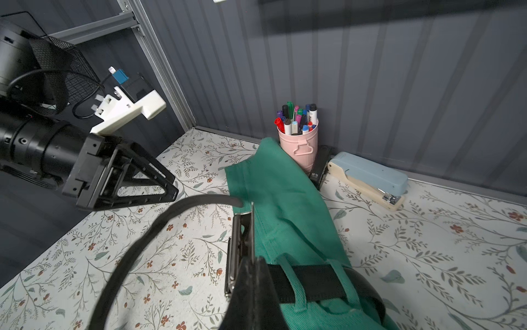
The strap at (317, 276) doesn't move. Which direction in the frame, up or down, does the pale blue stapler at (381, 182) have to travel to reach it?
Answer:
Down.
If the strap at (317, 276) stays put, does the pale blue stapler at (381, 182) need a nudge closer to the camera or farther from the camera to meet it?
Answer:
Closer.
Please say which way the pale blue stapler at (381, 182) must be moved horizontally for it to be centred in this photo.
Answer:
Left.
